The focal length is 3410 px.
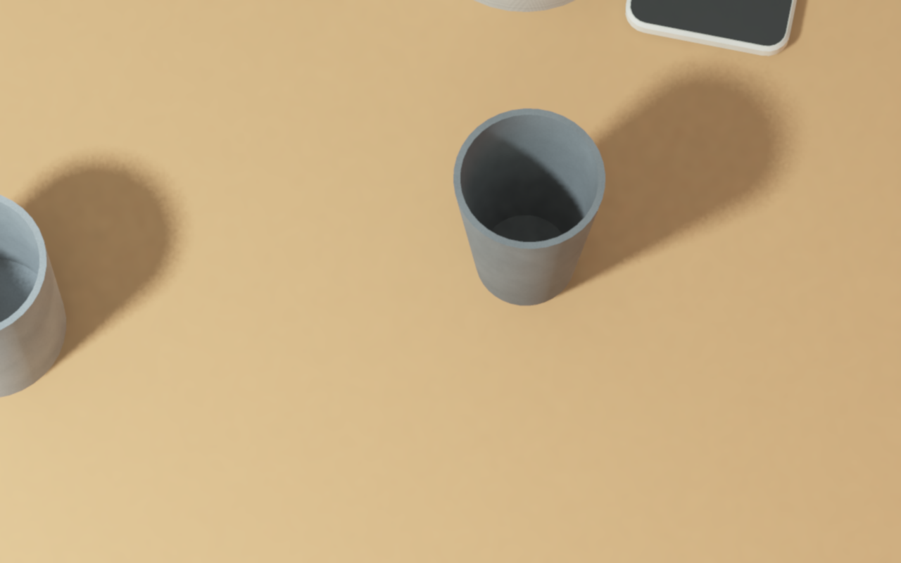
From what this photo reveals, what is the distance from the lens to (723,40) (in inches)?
62.31

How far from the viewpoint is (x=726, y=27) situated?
158.4cm

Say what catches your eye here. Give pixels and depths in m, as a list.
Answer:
- cup [528, 201]: 1.544 m

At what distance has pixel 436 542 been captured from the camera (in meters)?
1.504

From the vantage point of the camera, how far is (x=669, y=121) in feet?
5.172

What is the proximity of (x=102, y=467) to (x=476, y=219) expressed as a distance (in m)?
0.200

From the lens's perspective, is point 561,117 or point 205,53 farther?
point 205,53

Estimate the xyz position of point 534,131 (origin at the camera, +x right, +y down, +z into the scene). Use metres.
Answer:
(0.037, -0.066, 1.486)

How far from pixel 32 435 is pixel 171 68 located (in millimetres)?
188

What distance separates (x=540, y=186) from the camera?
1.530m

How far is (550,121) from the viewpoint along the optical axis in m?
1.476

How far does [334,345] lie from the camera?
153.7 centimetres

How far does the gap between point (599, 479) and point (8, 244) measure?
0.284 metres

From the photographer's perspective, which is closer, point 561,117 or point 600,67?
point 561,117

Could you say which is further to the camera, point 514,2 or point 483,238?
point 514,2

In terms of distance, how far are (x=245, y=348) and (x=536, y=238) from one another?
14.1 centimetres

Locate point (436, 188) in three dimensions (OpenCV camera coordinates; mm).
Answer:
(-6, -43, 1565)

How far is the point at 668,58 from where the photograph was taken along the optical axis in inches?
62.51
